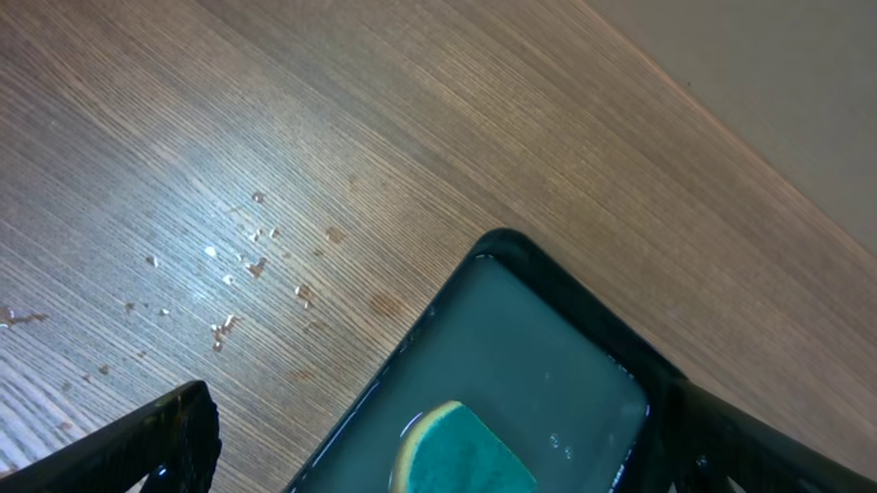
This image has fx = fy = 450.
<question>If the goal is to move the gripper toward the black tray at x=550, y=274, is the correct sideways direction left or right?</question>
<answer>right</answer>
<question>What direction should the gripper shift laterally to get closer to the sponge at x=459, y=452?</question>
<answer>right</answer>
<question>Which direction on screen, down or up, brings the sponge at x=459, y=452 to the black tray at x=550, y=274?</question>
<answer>up</answer>
